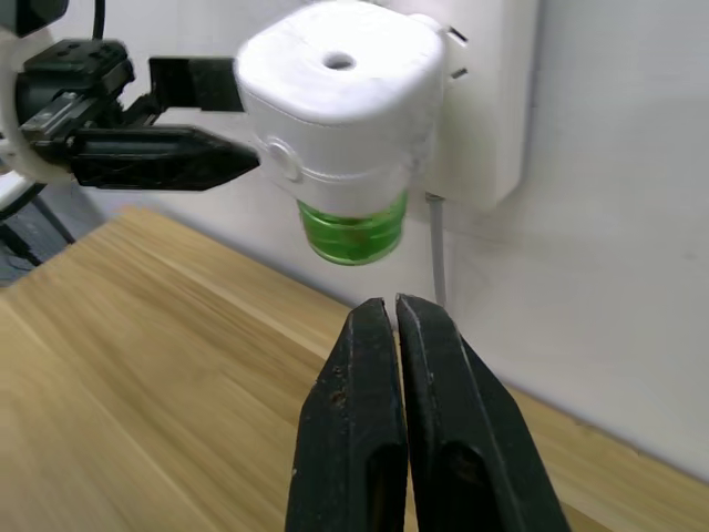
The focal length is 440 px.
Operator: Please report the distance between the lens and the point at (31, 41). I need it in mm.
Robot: 175 millimeters
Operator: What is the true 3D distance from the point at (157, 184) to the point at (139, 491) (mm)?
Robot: 257 millimeters
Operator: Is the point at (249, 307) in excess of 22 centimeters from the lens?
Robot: Yes
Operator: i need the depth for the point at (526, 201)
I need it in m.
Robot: 0.214 meters
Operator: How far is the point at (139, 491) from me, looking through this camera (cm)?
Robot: 32.0 centimeters
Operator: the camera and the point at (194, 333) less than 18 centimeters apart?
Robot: No
